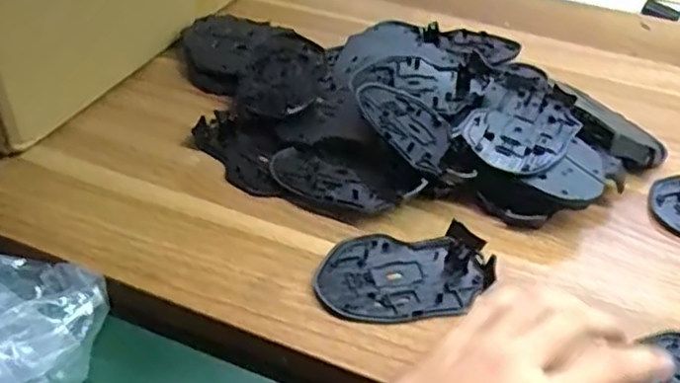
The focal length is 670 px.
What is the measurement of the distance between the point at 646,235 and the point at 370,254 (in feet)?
0.691

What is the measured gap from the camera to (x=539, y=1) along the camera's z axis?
0.791m

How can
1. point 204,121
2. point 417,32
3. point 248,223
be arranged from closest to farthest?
point 248,223, point 204,121, point 417,32

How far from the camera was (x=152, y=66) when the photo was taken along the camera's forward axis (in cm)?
63.0

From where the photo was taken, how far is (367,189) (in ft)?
1.593

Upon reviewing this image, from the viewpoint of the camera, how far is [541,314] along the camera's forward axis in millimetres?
337

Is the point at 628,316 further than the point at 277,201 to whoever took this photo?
No

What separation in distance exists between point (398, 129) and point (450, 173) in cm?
5.8

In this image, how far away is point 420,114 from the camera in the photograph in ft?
1.758

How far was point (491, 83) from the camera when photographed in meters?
0.565

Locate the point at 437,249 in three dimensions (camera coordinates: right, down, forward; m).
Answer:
(0.067, 0.040, 0.461)

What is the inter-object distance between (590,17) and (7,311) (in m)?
0.686

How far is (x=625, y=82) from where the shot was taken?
2.175 ft

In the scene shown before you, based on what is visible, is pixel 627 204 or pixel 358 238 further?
pixel 627 204

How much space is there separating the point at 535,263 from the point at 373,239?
11.1 cm

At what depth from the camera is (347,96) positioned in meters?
0.574

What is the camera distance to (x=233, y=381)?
437 millimetres

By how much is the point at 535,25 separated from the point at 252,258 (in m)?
0.515

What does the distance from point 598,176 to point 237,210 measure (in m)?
0.265

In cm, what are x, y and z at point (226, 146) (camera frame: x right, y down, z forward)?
(-9.0, -3.6, 53.3)

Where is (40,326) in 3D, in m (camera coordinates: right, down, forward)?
(-0.170, 0.077, 0.381)

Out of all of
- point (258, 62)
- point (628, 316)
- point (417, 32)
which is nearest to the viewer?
point (628, 316)

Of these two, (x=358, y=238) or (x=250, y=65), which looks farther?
(x=250, y=65)
